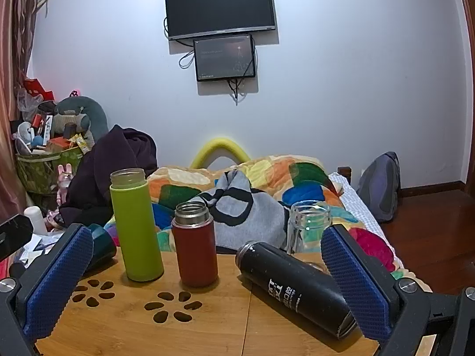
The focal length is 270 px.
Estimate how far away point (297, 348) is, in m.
0.24
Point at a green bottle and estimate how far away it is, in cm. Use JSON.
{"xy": [131, 199], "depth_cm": 38.5}
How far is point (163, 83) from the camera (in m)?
1.93
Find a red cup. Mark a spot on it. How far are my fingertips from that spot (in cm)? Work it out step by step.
Where the fingertips would meet: pixel (206, 226), depth: about 12.9 cm
Red cup: pixel (192, 225), depth: about 36.8 cm
Forward = object depth - fingertip depth = 36.8 - 12.9 = 23.9 cm
Right of the fingertips: about -1.7 cm
Down from the fingertips: about 6.5 cm
Straight-line distance = sqrt(forward^2 + right^2 + down^2) = sqrt(23.9^2 + (-1.7)^2 + 6.5^2) = 24.8 cm
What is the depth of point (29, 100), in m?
1.93
